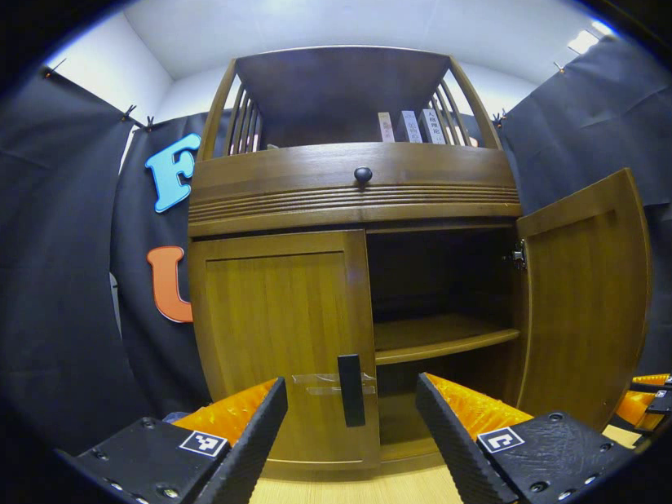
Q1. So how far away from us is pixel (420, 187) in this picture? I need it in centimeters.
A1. About 35.6 centimeters

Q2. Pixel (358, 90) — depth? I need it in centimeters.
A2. About 62.3 centimeters

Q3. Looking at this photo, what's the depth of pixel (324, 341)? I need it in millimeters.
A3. About 332 millimeters

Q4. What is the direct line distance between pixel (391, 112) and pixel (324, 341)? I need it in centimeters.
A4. About 79.2 centimeters

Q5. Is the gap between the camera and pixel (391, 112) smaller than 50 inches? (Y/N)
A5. Y

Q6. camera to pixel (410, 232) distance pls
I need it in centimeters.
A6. About 36.1 centimeters

